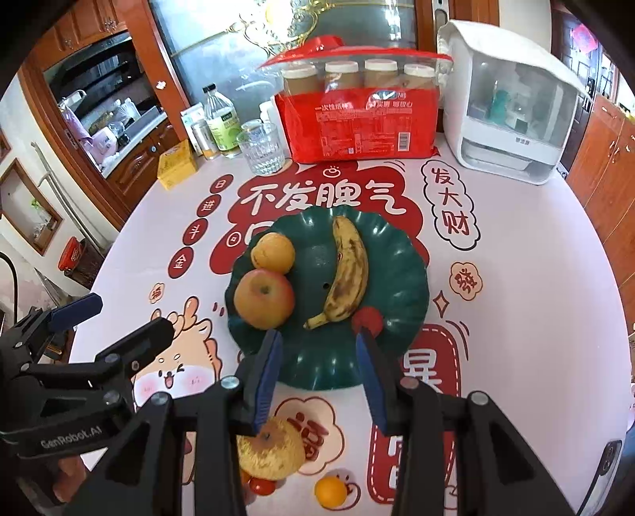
Express, in the camera's frame, the shift needed to bring the apple at [263, 296] to the location of the banana at [347, 291]: left/right, up/down, forward/back.
right by 8.6 centimetres, up by 0.5 centimetres, forward by 1.0 centimetres
Robot gripper fingers open to 2.9 centimetres: is the apple too wide to fit between them? Answer yes or no.
yes
what move in the camera's directions, left/right, up/down and forward/back, gets the apple at [263, 296] to where the green plate at [318, 361] is?
right by 5.6 centimetres, down by 6.9 centimetres, forward by 0.4 centimetres
